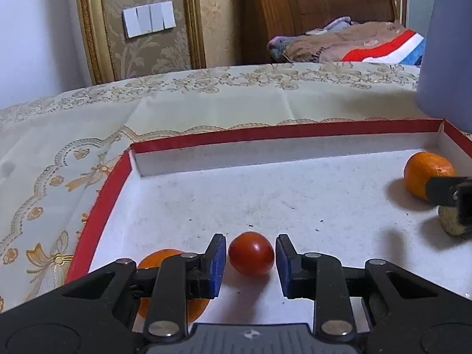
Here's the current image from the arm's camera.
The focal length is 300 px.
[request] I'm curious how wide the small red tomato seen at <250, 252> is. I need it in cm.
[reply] 2.6 centimetres
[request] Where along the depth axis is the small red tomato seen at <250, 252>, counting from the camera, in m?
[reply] 0.153 metres
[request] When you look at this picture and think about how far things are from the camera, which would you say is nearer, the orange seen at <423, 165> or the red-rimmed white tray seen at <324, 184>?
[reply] the orange
